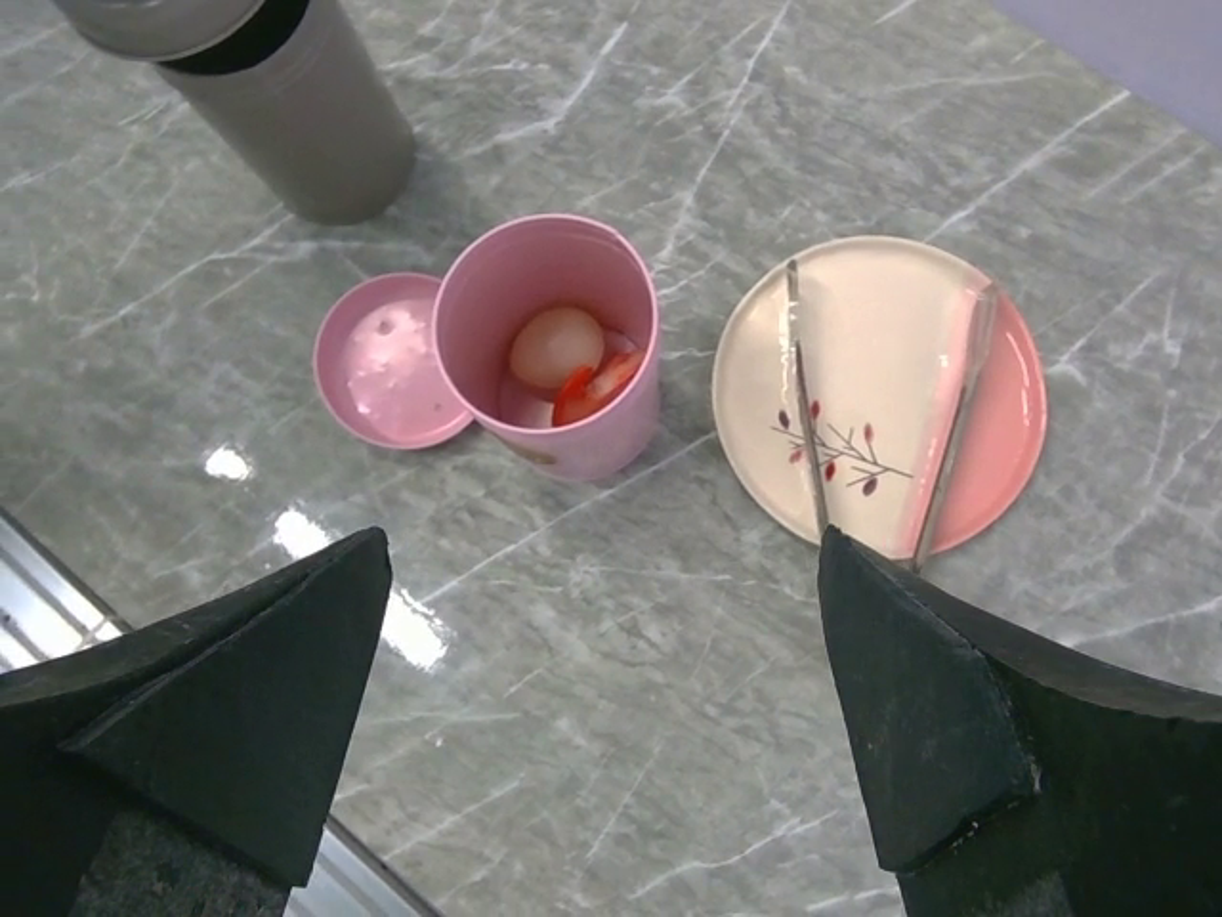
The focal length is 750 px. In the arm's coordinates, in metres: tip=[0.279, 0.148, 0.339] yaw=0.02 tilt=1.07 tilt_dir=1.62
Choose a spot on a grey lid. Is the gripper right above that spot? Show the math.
Grey lid: pixel (134, 37)
Going straight down, the gripper lands at: (646, 584)
Gap right in the image ≈ -0.225 m
Gap up in the image ≈ 0.238 m
Image right, in the arm's axes = (cos(yaw), sin(yaw)) = (cos(0.02), sin(0.02)) = (1.000, 0.020)
Image up, in the arm's axes = (-sin(yaw), cos(yaw)) = (-0.020, 1.000)
Move = gap right · image right + gap up · image up = -0.225 · (1.000, 0.020) + 0.238 · (-0.020, 1.000) = (-0.230, 0.233) m
Goal = tip + move = (0.279, 0.148) + (-0.230, 0.233) = (0.049, 0.381) m
Length of the move = √((-0.230)² + 0.233²) = 0.327 m
Lined up (within 0.02 m)? 0.327 ≥ 0.02, so no
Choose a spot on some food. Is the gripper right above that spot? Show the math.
Food: pixel (558, 342)
Going straight down, the gripper lands at: (646, 584)
Gap right in the image ≈ -0.051 m
Gap up in the image ≈ 0.142 m
Image right, in the arm's axes = (cos(yaw), sin(yaw)) = (cos(0.02), sin(0.02)) = (1.000, 0.020)
Image up, in the arm's axes = (-sin(yaw), cos(yaw)) = (-0.020, 1.000)
Move = gap right · image right + gap up · image up = -0.051 · (1.000, 0.020) + 0.142 · (-0.020, 1.000) = (-0.054, 0.141) m
Goal = tip + move = (0.279, 0.148) + (-0.054, 0.141) = (0.225, 0.289) m
Length of the move = √((-0.054)² + 0.141²) = 0.151 m
Lined up (within 0.02 m)? 0.151 ≥ 0.02, so no
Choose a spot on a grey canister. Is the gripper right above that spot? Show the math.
Grey canister: pixel (281, 77)
Going straight down, the gripper lands at: (646, 584)
Gap right in the image ≈ -0.181 m
Gap up in the image ≈ 0.250 m
Image right, in the arm's axes = (cos(yaw), sin(yaw)) = (cos(0.02), sin(0.02)) = (1.000, 0.020)
Image up, in the arm's axes = (-sin(yaw), cos(yaw)) = (-0.020, 1.000)
Move = gap right · image right + gap up · image up = -0.181 · (1.000, 0.020) + 0.250 · (-0.020, 1.000) = (-0.186, 0.246) m
Goal = tip + move = (0.279, 0.148) + (-0.186, 0.246) = (0.093, 0.394) m
Length of the move = √((-0.186)² + 0.246²) = 0.308 m
Lined up (within 0.02 m)? 0.308 ≥ 0.02, so no
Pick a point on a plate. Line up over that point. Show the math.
Plate: pixel (884, 291)
Going straight down, the gripper lands at: (646, 584)
Gap right in the image ≈ 0.157 m
Gap up in the image ≈ 0.189 m
Image right, in the arm's axes = (cos(yaw), sin(yaw)) = (cos(0.02), sin(0.02)) = (1.000, 0.020)
Image up, in the arm's axes = (-sin(yaw), cos(yaw)) = (-0.020, 1.000)
Move = gap right · image right + gap up · image up = 0.157 · (1.000, 0.020) + 0.189 · (-0.020, 1.000) = (0.153, 0.192) m
Goal = tip + move = (0.279, 0.148) + (0.153, 0.192) = (0.432, 0.340) m
Length of the move = √(0.153² + 0.192²) = 0.246 m
Already lined up (within 0.02 m)? 0.246 ≥ 0.02, so no
